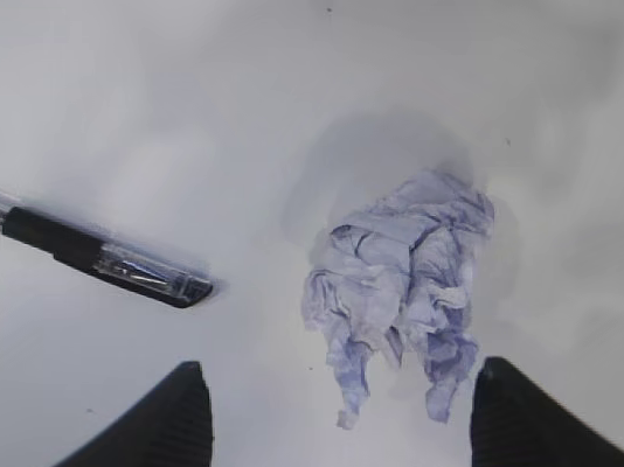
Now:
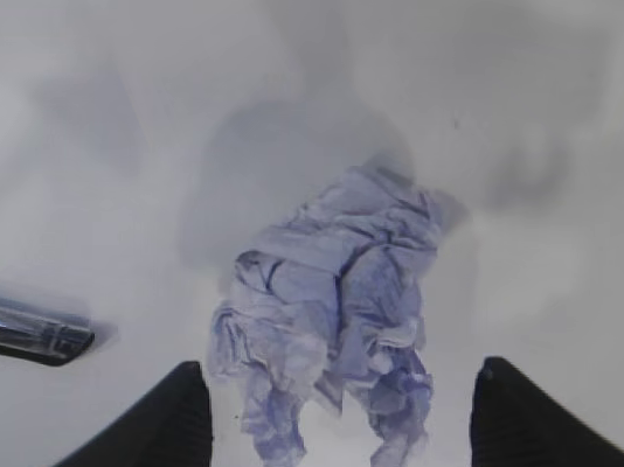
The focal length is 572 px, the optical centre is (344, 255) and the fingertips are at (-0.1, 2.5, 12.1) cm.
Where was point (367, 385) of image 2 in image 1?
[430, 329]
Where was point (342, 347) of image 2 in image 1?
[412, 301]
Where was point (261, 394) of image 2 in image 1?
[343, 336]
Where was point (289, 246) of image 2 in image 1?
[375, 223]
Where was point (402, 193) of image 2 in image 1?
[464, 191]
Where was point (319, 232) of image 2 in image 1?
[397, 216]
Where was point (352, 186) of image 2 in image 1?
[424, 182]
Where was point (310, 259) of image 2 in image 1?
[392, 233]
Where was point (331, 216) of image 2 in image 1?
[405, 205]
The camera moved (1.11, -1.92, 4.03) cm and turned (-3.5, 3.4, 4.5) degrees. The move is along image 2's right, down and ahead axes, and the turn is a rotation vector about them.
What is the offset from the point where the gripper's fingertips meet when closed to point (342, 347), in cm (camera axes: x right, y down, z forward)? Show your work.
Match in image 1: (412, 301)
Lens distortion: small
With the camera's turn undone = (412, 301) rotated by (3.5, -3.4, -4.5) degrees = (380, 262)
Parallax in y = 262 − 347 = -85 px
Pixels from centre = 262 − 255 = 7 px
Depth = (focal length × move down − pixels from centre × move ahead) / parallax = (572 × (-1.92) − 7 × 4.03) / (-85) = (-1098.24 − 28.21) / (-85) = -1126.45 / (-85) = 13.3 cm
Right of the camera = (x − centre x) × depth / focal length = (342 − 344) × 13.3 / 572 = 0.0 cm
Down from the camera = (y − centre y) × depth / focal length = (347 − 255) × 13.3 / 572 = 2.1 cm
Offset = (right, down, depth) − fingertips = (0.0, 2.1, 13.3) − (-0.1, 2.5, 12.1) = (0.1, -0.4, 1.2) cm
Between the fingers? maybe
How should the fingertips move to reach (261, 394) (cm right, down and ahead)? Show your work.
Match in image 1: (343, 336)
Lens distortion: small
With the camera's turn undone = (343, 336) rotated by (3.5, -3.4, -4.5) degrees = (314, 302)
Parallax in y = 302 − 394 = -92 px
Pixels from centre = 302 − 255 = 47 px
Depth = (focal length × move down − pixels from centre × move ahead) / parallax = (572 × (-1.92) − 47 × 4.03) / (-92) = (-1098.24 − 189.41) / (-92) = -1287.65 / (-92) = 14.0 cm
Right of the camera = (x − centre x) × depth / focal length = (261 − 344) × 14.0 / 572 = -2.0 cm
Down from the camera = (y − centre y) × depth / focal length = (394 − 255) × 14.0 / 572 = 3.4 cm
Offset = (right, down, depth) − fingertips = (-2.0, 3.4, 14.0) − (-0.1, 2.5, 12.1) = (-1.9, 0.9, 1.9) cm
Between the fingers? maybe
